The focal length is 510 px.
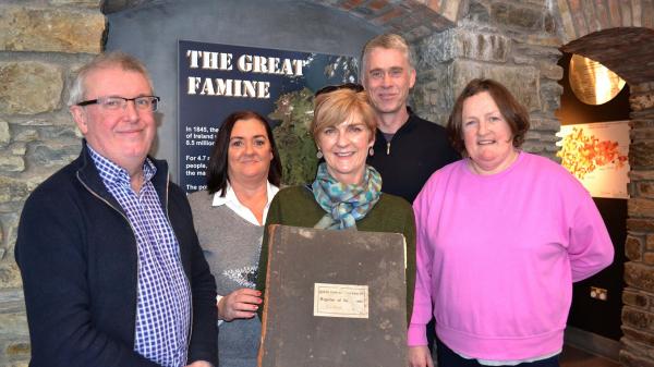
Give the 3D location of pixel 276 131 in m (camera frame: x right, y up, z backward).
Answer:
(-0.30, 0.31, -3.02)

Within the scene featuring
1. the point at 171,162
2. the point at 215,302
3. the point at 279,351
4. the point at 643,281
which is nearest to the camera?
the point at 279,351

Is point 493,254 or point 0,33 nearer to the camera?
point 493,254

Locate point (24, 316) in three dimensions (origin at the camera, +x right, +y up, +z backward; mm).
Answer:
(-1254, -551, -2117)

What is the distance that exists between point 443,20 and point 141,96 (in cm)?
209

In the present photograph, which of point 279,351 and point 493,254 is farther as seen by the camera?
point 493,254

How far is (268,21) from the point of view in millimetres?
3061

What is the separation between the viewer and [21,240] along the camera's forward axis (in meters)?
1.21

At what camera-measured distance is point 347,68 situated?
3256 mm

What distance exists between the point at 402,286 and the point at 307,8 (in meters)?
2.31

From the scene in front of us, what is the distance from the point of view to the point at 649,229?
411cm

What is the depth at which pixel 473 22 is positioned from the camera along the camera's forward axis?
3.03 metres

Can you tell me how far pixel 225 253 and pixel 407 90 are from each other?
104 centimetres

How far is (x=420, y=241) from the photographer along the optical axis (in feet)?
6.22

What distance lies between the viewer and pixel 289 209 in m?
1.56

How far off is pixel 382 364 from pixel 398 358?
0.04m

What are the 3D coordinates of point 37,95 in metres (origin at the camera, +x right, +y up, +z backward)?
(-1.22, 0.37, -2.16)

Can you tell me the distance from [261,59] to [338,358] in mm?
2152

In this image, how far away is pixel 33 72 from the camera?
2.15m

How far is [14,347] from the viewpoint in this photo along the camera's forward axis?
2.12m

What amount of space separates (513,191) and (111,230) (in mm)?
1293

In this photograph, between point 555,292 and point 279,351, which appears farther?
point 555,292

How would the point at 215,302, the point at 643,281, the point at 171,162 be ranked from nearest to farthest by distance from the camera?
the point at 215,302 → the point at 171,162 → the point at 643,281
